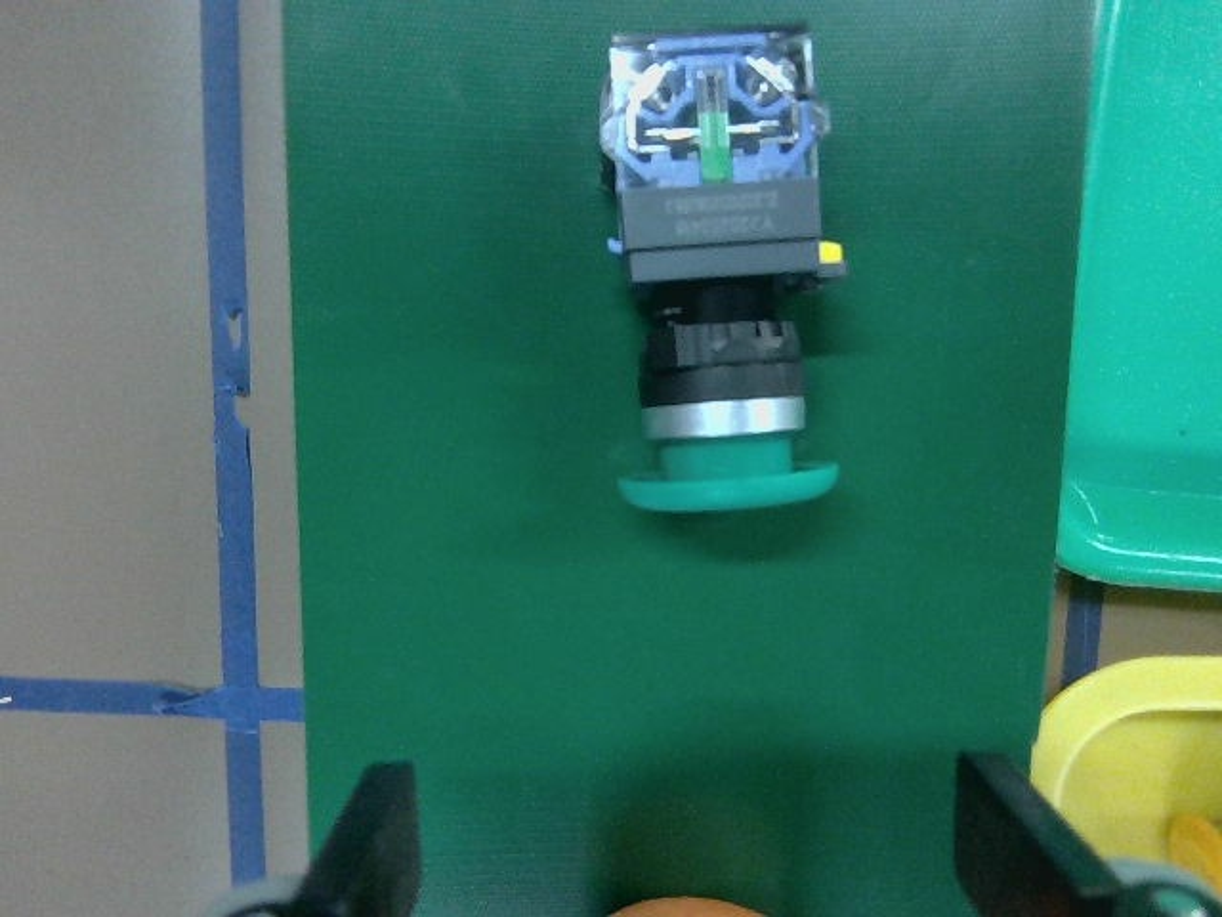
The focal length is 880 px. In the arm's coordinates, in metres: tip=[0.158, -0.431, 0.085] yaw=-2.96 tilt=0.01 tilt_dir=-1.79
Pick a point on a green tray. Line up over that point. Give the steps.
Green tray: pixel (1142, 440)
Spot straight below the gripper: (674, 738)
Gap right in the picture ≈ 0.132 m
Gap up in the picture ≈ 0.055 m
Picture right, in the arm's axes = (cos(yaw), sin(yaw)) = (cos(-2.96), sin(-2.96)) = (-0.984, -0.181)
Picture up, in the arm's axes = (-sin(yaw), cos(yaw)) = (0.181, -0.984)
Move = gap right × picture right + gap up × picture up = 0.132 × (-0.984, -0.181) + 0.055 × (0.181, -0.984) = (-0.120, -0.078) m
New position = tip + move = (0.158, -0.431) + (-0.120, -0.078) = (0.038, -0.509) m
Distance to move = √((-0.120)² + (-0.078)²) = 0.143 m
Lined up already (within 0.02 m)? 0.143 ≥ 0.02, so no
